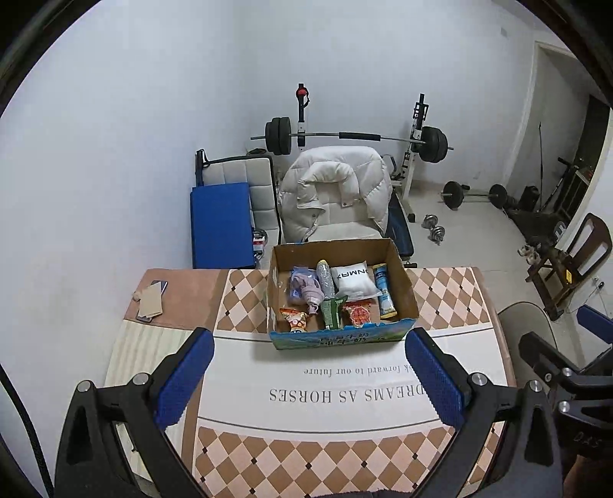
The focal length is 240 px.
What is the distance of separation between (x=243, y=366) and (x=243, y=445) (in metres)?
0.20

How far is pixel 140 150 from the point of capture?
59.2cm

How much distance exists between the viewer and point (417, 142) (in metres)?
1.57

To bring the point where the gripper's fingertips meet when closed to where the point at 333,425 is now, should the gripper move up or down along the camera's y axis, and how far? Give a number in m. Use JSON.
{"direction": "down", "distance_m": 0.321}

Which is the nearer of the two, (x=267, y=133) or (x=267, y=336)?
(x=267, y=336)

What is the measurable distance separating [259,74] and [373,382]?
2128 mm

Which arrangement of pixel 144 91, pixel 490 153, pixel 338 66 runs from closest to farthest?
pixel 144 91 → pixel 338 66 → pixel 490 153

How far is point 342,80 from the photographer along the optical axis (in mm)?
1497

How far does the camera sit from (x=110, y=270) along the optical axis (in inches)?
20.35

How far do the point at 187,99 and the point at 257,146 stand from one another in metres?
1.11

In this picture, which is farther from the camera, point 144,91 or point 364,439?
point 144,91

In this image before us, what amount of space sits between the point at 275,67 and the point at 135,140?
1.48 metres

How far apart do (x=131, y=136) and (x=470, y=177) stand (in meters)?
2.91

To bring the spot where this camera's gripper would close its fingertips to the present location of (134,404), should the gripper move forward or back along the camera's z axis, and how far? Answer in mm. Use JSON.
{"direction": "back", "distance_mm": 79}

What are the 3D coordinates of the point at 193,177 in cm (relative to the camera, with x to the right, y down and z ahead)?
(-56.9, -40.5, 101.4)

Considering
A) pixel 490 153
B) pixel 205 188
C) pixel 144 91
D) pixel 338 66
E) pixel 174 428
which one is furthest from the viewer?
pixel 490 153

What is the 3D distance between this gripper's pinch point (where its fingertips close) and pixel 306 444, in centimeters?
43.4

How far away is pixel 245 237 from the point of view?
1.07 metres

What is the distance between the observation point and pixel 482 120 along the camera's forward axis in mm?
1543

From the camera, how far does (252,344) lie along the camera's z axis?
21.38 inches

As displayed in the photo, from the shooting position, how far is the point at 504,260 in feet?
5.15

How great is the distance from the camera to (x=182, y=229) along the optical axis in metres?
0.95

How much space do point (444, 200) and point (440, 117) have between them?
865 millimetres

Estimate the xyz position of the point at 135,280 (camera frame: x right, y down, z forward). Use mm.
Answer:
(-592, 72, 640)

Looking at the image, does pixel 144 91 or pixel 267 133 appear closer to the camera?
pixel 144 91

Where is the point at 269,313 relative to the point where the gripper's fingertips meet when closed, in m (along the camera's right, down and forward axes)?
(-0.084, 0.083, 0.371)

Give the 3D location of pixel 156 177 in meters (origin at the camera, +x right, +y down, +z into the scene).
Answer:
(-0.582, -0.313, 0.721)
